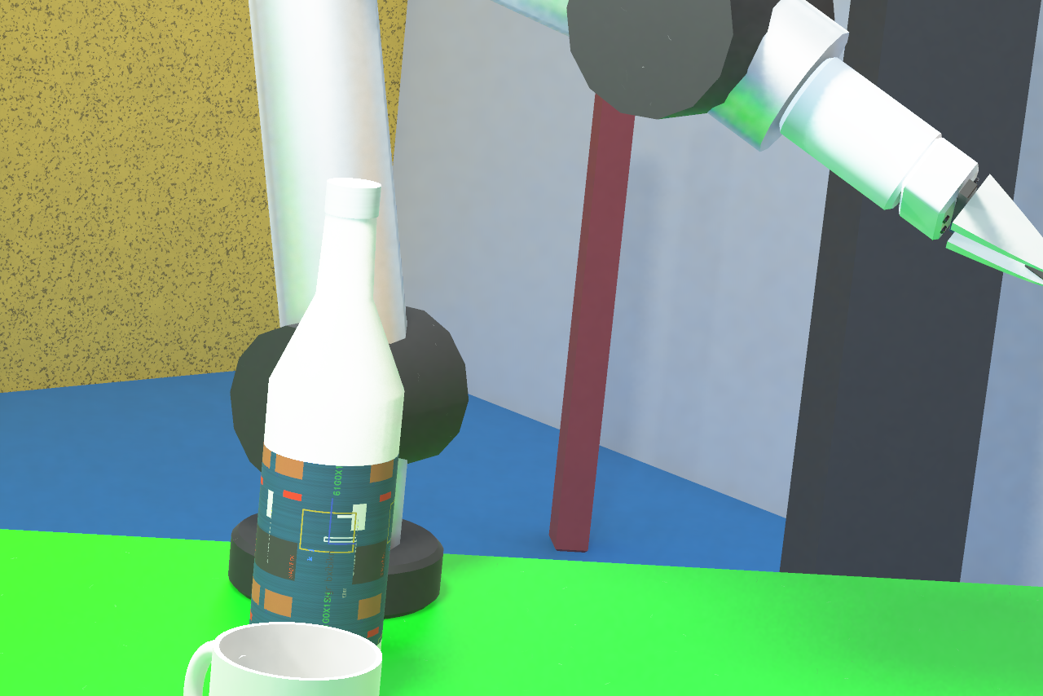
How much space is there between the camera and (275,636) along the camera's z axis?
143.2 cm

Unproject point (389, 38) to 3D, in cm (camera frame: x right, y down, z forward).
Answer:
(-24.0, -56.4, 510.9)

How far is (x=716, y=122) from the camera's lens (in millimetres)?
4527

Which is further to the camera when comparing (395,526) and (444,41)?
(444,41)

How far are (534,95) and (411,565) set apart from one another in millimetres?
3158

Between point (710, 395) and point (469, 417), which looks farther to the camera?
point (469, 417)

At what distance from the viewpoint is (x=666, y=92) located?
58.56 inches

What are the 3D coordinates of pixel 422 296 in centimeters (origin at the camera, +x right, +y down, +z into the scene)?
(-18.2, -9.5, 514.4)

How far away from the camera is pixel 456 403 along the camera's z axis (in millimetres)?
1787

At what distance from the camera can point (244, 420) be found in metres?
1.76

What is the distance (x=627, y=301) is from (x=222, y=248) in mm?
760

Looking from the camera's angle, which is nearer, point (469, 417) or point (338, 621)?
point (338, 621)

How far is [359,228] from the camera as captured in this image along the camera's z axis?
5.030 ft

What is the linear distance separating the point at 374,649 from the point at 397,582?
1.126 feet

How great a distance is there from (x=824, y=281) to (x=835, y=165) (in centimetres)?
212.2

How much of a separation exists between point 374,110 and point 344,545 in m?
0.32

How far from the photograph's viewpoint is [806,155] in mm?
4381

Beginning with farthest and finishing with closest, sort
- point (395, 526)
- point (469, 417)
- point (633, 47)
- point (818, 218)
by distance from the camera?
point (469, 417)
point (818, 218)
point (395, 526)
point (633, 47)

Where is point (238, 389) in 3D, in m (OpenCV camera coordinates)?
(-0.178, 0.026, 1.758)

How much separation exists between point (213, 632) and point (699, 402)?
9.657ft

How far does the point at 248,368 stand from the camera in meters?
1.75

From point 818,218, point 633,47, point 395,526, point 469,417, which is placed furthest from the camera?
point 469,417

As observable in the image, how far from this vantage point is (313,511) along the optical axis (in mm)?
1544
